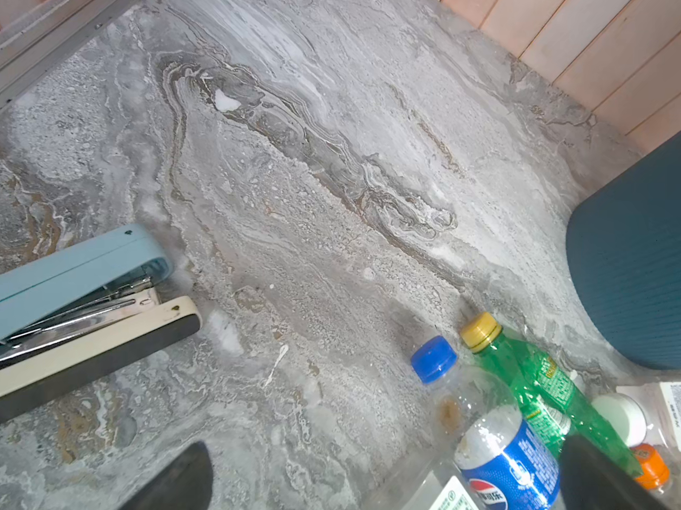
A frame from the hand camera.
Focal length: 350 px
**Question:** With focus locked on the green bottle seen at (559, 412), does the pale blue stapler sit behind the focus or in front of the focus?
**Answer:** In front of the focus.

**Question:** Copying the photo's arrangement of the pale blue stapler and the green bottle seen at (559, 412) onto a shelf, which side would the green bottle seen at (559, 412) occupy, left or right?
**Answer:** Right.

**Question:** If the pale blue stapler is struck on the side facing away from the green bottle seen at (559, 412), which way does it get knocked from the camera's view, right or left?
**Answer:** Right.

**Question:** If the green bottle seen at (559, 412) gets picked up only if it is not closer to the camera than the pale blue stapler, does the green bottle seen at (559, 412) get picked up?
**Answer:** Yes.

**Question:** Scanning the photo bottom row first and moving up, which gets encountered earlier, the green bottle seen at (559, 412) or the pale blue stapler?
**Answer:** The green bottle.

